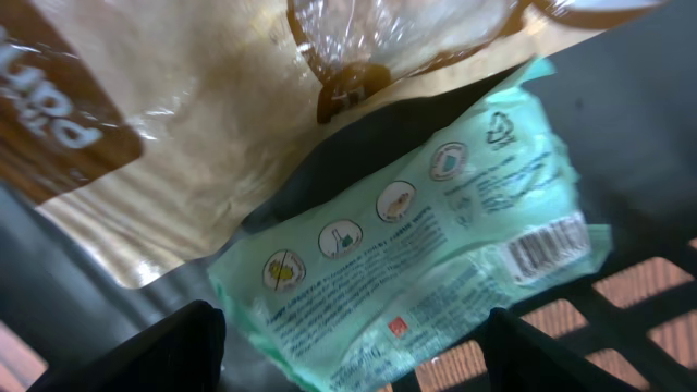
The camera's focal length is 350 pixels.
Compute the depth of the spot at (145, 274) in camera coordinates. Answer in centimeters. Roughly is fine. Just the number.
13
which of the spot at (162, 350) and the spot at (104, 249) does the camera see from farther away
spot at (104, 249)
Report the depth difference of the spot at (653, 171) with respect to the spot at (508, 339). Answer in centimeters. Roughly is fine. Just the number.
5
Depth estimate for the spot at (359, 209), please. Answer in centimeters. Roughly is fine. Just the number.
11
What's the z-distance of the spot at (485, 57) from the camera? Answer in centimeters. Roughly is fine. Just the number.
10
Please estimate how far the spot at (485, 57) lies from the spot at (359, 209). Answer in centimeters. Roughly is fine. Just the number.
6
Measure how far the spot at (162, 350) and the spot at (145, 274) are from each other. Answer in centimeters. Roughly is fine. Just the number.
7
